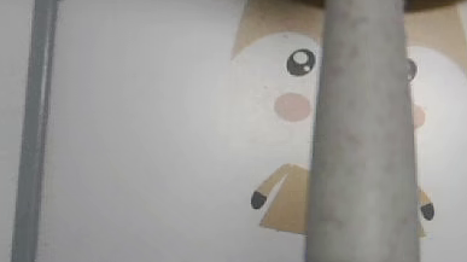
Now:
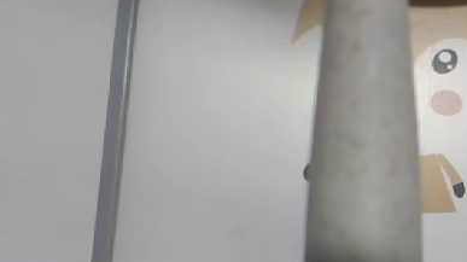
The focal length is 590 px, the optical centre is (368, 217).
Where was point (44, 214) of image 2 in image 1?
out of view
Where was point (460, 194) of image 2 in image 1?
[429, 216]
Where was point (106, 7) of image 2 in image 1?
[20, 27]
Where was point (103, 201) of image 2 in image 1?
[18, 244]
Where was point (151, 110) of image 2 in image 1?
[73, 138]
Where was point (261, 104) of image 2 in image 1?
[199, 126]
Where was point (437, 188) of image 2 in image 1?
hidden
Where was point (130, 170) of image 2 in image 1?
[50, 208]
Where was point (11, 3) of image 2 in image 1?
out of view
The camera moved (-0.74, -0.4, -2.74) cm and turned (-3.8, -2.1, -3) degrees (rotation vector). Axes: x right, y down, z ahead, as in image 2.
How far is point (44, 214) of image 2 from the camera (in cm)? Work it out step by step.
In image 1: out of view, so can't triangulate
Depth by eye ≈ 24.2 cm
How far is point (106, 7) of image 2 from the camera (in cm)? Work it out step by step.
In image 1: (20, 27)
Lens distortion: small
Without the rotation = (20, 27) rotated by (3.8, 2.1, 3) degrees = (52, -30)
Shift in x = 52 - 106 = -54 px
Pixels from centre = 52 - 368 = -316 px
Depth = (focal length · move right - pixels from centre · move ahead) / shift = (590 · (-0.74) - (-316) · (-2.74)) / (-54) = (-436.6 - 865.84) / (-54) = -1302.44 / (-54) = 24.1 cm
